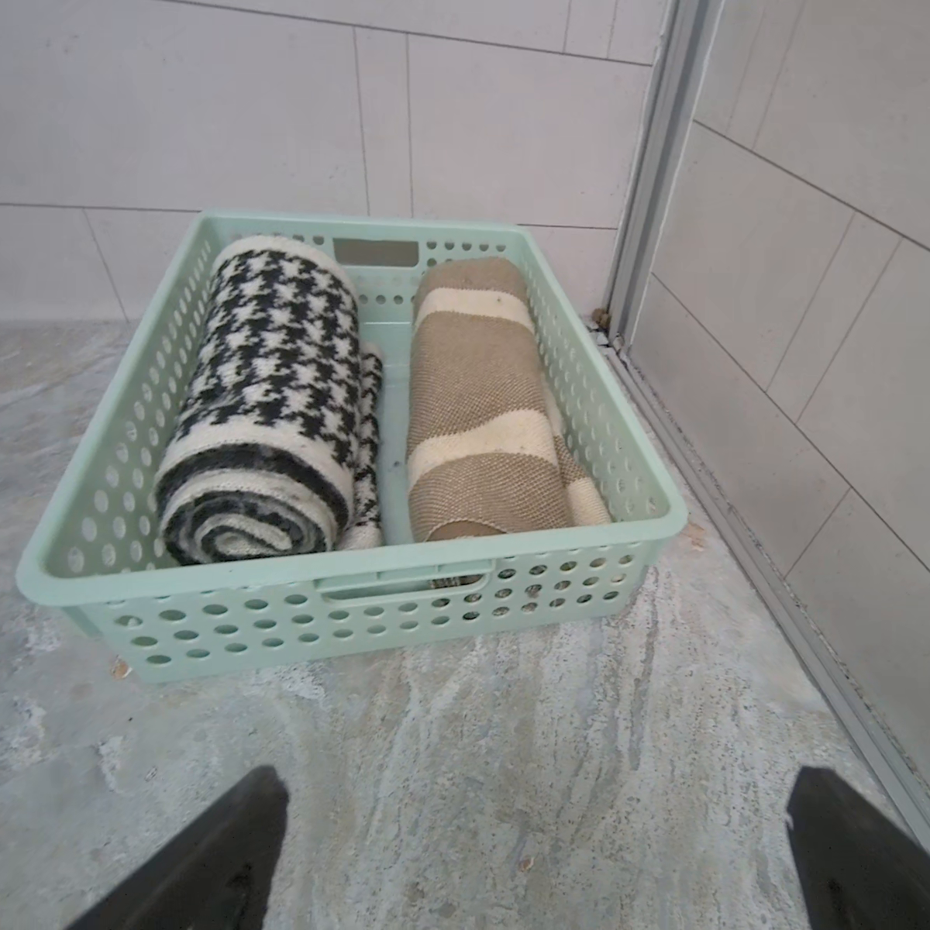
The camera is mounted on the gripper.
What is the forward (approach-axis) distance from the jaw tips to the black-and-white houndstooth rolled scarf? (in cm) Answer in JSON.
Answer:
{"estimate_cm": 19.9}
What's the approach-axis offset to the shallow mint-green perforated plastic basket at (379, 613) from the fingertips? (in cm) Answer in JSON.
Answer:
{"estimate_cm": 12.4}
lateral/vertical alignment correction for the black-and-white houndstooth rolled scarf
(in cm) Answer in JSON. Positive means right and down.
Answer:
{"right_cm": -14.6, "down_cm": -0.8}
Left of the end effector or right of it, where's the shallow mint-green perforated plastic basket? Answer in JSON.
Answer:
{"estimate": "left"}
